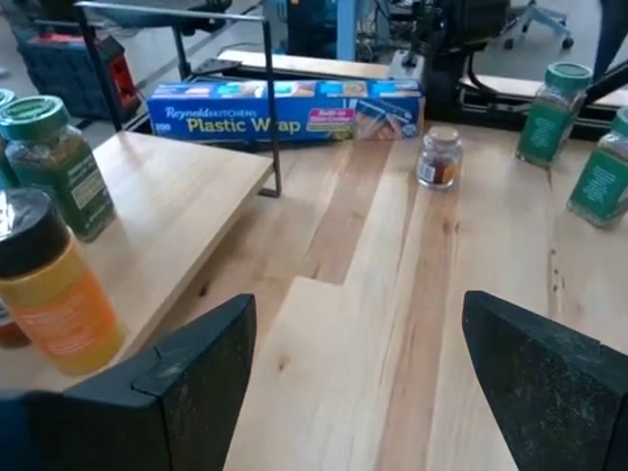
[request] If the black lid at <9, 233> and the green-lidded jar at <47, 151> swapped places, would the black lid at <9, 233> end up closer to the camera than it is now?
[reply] no
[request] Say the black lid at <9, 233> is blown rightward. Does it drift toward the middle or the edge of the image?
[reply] the middle
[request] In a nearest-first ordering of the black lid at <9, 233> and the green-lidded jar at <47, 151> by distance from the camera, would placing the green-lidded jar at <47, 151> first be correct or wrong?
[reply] wrong
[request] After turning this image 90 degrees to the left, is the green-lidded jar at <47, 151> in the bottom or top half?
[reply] bottom
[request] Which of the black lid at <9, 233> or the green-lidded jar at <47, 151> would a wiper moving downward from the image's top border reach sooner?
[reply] the green-lidded jar
